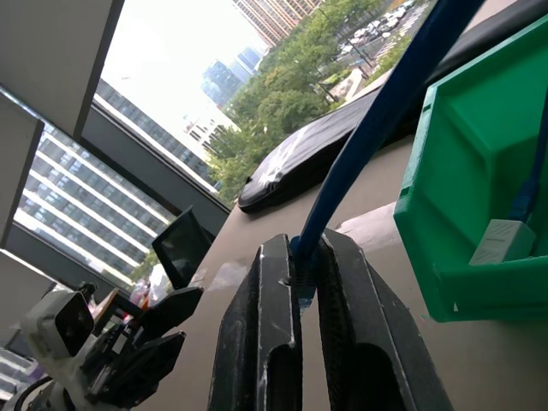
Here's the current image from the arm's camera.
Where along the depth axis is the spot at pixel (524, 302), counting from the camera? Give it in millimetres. 161 millimetres
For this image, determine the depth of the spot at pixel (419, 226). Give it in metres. 0.181 metres
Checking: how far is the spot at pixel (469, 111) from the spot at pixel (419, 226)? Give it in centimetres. 14.0 centimetres
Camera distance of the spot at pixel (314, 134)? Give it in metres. 0.613 metres
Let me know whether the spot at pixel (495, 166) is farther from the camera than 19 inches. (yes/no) no
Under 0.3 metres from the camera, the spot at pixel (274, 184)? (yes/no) no
